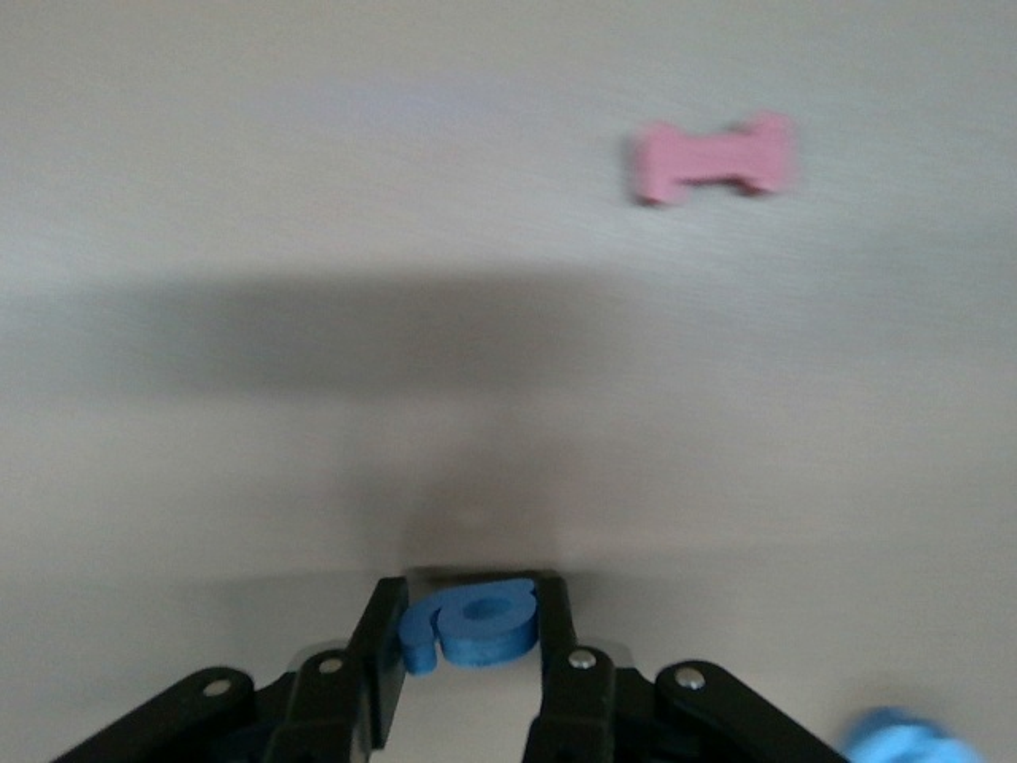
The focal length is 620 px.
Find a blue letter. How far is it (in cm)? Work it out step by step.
Pixel: (469, 625)
Opposite edges: (398, 634), (536, 617)
Size in pixels = √((536 - 398)² + (634 - 617)²) = 139 px
Actual size ≈ 3.1 cm
Depth = focal length × actual size / size in pixels = 620 × 3.1 / 139 = 13.8 cm
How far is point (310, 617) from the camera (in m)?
0.159
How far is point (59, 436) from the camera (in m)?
0.152
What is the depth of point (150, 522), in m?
0.155
